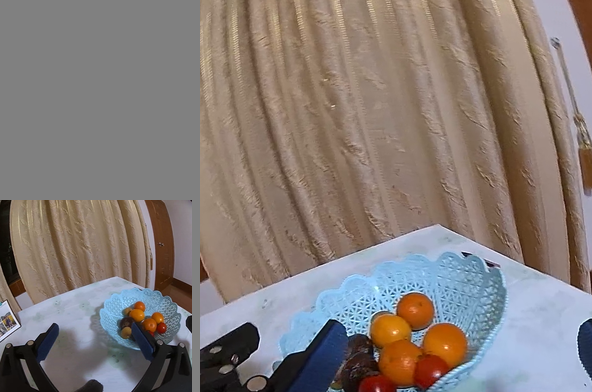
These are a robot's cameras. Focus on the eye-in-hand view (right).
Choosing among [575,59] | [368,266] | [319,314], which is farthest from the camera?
[575,59]

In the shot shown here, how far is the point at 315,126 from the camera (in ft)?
2.60

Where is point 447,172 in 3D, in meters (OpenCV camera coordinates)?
(0.145, -0.069, 0.806)

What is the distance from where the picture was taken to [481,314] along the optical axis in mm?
232

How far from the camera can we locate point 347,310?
309 mm

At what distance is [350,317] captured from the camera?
0.30 meters

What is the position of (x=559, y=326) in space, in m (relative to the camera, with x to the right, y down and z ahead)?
(0.138, 0.110, 0.200)

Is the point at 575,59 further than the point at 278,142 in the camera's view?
Yes

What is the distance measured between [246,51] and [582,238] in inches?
49.63

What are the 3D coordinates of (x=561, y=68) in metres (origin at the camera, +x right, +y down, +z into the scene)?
(0.658, -0.579, 0.998)

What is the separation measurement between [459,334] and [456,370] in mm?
73

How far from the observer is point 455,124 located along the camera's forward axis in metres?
0.82

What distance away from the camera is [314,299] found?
0.45 m

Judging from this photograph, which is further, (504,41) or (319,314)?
(504,41)

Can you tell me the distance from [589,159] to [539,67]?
19.59 inches

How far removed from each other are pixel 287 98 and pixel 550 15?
43.91 inches

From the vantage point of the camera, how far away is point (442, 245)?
489 millimetres

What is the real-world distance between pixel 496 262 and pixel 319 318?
0.24 metres

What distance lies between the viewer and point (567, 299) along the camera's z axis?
0.23m

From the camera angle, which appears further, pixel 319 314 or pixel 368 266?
pixel 368 266

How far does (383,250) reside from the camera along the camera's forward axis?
555mm

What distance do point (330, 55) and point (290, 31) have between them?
229mm

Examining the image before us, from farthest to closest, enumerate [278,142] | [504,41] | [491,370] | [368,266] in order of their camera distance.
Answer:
[504,41], [278,142], [368,266], [491,370]
